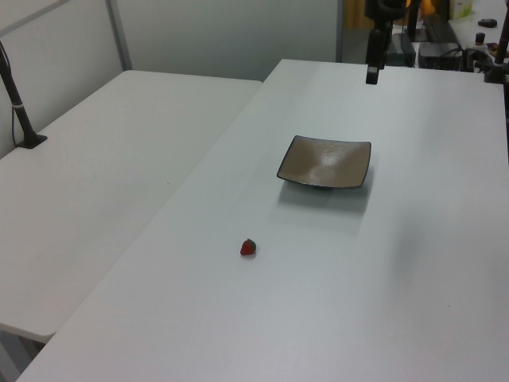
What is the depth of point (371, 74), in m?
0.92
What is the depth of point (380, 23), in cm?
88.4
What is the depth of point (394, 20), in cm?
88.1
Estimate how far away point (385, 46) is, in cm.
90.3
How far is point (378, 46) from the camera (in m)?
0.88
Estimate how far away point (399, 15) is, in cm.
88.1
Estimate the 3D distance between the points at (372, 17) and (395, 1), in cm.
4.7
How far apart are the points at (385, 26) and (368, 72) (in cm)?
8.6
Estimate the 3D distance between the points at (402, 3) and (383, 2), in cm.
3.7
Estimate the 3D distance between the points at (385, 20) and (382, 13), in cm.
1.4
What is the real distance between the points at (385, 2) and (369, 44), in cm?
7.7
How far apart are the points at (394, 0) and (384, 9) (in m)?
0.02
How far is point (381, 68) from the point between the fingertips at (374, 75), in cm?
4.4
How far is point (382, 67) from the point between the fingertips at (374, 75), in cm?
4.4
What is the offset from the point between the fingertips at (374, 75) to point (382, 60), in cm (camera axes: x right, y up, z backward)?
2.2, 3.6, -2.2
